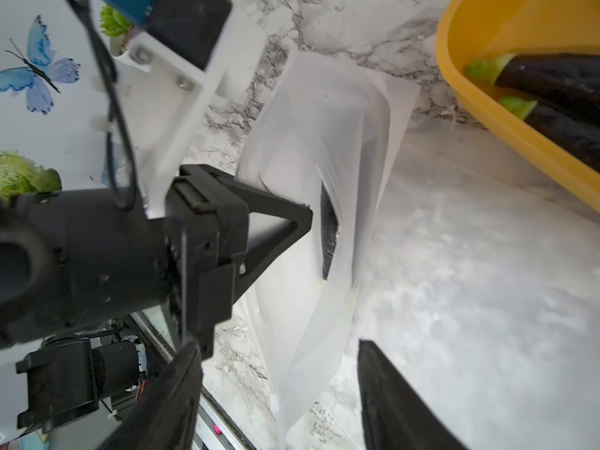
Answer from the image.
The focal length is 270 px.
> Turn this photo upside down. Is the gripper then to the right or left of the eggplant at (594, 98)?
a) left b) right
b) right
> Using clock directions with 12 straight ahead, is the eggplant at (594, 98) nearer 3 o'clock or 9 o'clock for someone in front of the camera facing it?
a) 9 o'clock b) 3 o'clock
a) 9 o'clock
